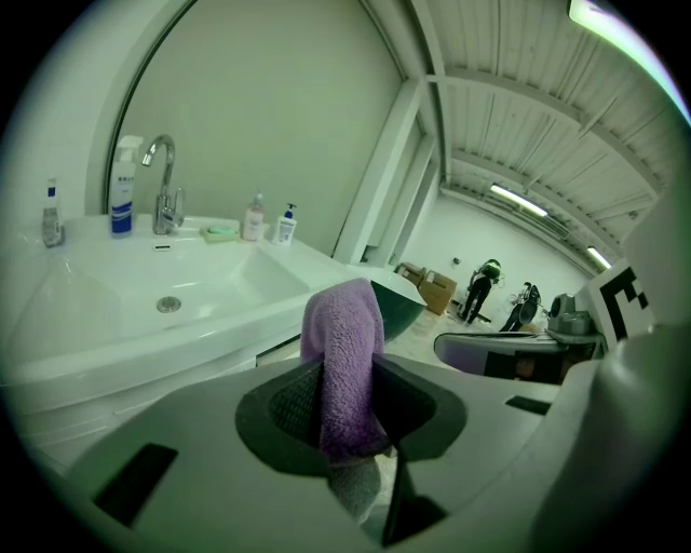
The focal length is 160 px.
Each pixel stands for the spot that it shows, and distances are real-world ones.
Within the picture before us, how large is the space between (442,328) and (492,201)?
3407mm

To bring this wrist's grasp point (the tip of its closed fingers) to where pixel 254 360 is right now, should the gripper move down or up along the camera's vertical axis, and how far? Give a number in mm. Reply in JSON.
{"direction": "down", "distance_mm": 129}

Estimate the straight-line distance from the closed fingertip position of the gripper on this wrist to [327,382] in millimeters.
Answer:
38

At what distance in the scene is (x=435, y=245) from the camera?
3.94m

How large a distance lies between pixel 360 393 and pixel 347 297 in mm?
58

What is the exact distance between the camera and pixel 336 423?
6.8 centimetres

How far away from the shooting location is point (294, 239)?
72.3cm

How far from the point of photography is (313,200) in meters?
1.07

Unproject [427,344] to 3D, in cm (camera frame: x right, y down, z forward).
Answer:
(93.5, 82.1, 172.5)

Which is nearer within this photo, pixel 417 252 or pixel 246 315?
pixel 246 315

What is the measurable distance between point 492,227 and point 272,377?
5.05 meters

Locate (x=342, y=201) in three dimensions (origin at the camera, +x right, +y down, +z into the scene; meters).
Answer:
(-0.041, -0.627, 1.327)

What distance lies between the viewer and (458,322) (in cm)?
270.7

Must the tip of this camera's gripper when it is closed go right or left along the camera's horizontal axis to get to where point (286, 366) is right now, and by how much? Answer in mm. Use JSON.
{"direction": "left", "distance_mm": 41}

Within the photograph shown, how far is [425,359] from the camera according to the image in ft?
4.76

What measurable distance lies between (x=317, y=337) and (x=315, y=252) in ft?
1.89

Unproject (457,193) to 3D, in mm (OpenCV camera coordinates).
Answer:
(2698, -1987, 3334)

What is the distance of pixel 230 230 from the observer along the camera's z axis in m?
0.45

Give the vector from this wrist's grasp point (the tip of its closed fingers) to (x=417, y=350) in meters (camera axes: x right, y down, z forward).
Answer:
(0.725, 0.749, 1.439)

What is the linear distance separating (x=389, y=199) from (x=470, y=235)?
3033 mm

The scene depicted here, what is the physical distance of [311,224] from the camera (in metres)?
1.17

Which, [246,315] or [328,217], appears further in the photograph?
[328,217]

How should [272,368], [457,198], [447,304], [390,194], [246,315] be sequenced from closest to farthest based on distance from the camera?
[272,368], [246,315], [390,194], [447,304], [457,198]

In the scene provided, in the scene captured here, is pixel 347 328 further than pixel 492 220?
No

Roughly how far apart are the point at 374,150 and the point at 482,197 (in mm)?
3608

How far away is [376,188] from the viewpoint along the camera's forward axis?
4.380 feet

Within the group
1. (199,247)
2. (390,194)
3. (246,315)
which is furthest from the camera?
(390,194)
